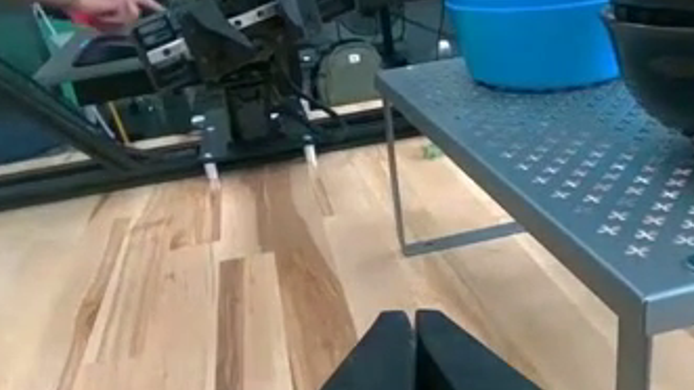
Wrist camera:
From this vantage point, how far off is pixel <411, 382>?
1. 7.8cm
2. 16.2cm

1

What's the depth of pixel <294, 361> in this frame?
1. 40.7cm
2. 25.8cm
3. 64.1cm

1

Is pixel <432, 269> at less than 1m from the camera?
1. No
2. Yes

2

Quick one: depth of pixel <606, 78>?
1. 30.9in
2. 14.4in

2

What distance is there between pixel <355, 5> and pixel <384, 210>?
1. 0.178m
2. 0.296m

1

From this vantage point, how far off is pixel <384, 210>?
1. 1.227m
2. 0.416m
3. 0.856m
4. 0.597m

4

